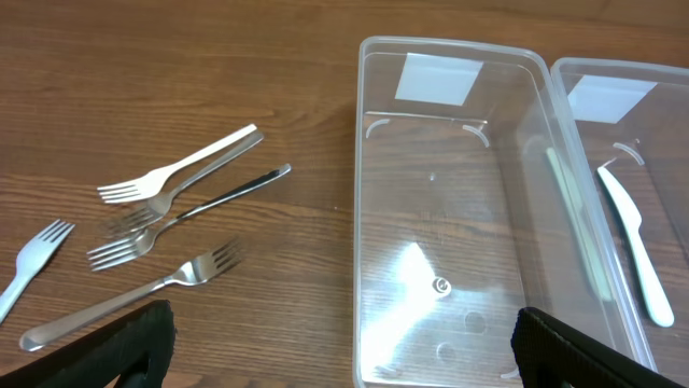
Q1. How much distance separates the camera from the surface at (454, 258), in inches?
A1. 13.5 in

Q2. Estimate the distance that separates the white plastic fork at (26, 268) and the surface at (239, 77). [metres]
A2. 0.289 m

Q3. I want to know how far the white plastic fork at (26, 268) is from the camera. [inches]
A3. 11.9 in

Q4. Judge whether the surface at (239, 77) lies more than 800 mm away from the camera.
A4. no

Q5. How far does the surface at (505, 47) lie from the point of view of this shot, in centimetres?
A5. 34.6 cm

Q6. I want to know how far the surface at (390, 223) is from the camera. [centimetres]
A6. 35.5 cm

